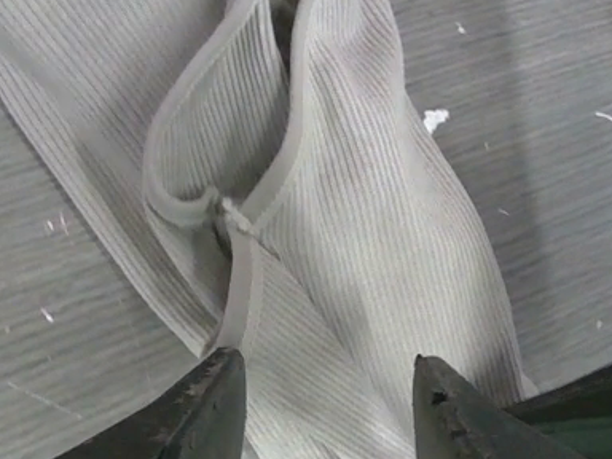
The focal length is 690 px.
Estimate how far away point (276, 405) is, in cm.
17.8
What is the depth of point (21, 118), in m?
0.15
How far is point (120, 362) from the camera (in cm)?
17.6
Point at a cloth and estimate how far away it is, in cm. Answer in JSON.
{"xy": [171, 24], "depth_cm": 16.0}
